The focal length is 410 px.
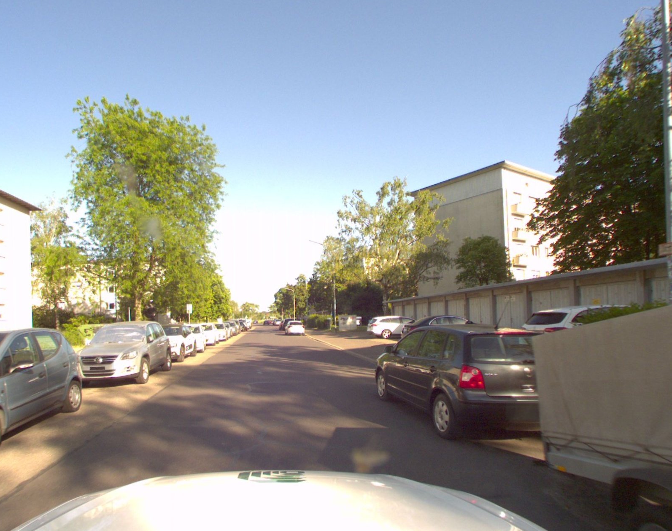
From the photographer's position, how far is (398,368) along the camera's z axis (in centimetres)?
684

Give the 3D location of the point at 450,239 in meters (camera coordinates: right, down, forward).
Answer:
(12.30, -2.65, 49.80)

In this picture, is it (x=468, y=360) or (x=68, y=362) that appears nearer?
(x=468, y=360)

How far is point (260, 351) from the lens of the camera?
19.0 meters

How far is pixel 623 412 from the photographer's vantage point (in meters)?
2.98

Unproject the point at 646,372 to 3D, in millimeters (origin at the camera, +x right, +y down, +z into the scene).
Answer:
(1872, 673, 2840)

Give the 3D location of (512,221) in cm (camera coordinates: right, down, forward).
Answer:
(1732, -417, 4624)

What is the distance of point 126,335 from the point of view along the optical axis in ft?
33.1

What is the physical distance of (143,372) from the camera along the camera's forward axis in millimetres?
9463

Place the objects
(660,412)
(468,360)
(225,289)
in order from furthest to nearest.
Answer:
(225,289)
(468,360)
(660,412)

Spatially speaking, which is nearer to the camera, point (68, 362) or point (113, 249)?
point (68, 362)

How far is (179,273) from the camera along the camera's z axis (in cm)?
3375

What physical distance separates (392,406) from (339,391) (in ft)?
5.19

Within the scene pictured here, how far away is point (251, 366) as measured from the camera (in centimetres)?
1271

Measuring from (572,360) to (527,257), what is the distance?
4597cm

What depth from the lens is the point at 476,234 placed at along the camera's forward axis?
47599 mm

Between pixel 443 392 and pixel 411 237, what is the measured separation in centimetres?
4250

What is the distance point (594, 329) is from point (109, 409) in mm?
7075

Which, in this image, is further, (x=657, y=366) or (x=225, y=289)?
(x=225, y=289)

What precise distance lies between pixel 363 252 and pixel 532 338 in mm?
33856

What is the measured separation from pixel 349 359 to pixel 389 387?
25.1ft

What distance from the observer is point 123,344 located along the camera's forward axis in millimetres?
9419

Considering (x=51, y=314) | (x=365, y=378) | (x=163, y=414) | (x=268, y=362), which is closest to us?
(x=163, y=414)
